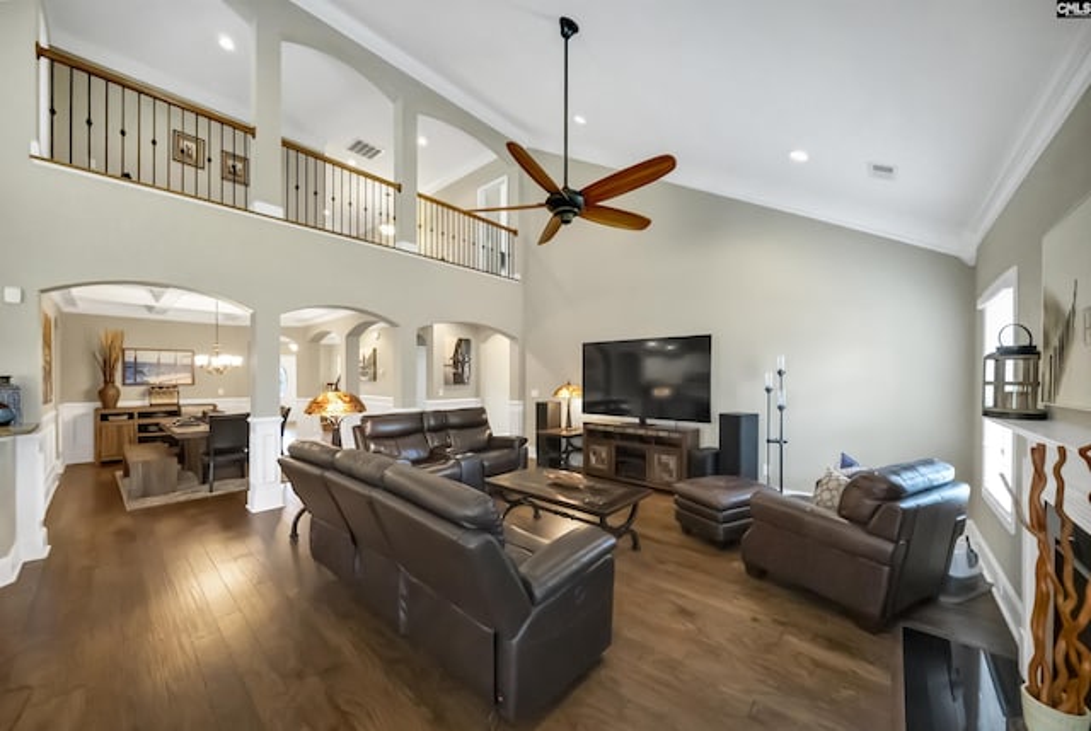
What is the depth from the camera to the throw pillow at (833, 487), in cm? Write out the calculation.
Edges: (837, 469), (821, 507)
Real span across the line of sight ≈ 27.6 cm
Apparent span = √((837 − 821)² + (507 − 469)²) = 41 px
Focal length ≈ 430 px
Distance from the camera = focal length × real span ÷ apparent span = 430 × 27.6 ÷ 41 = 289.5 cm
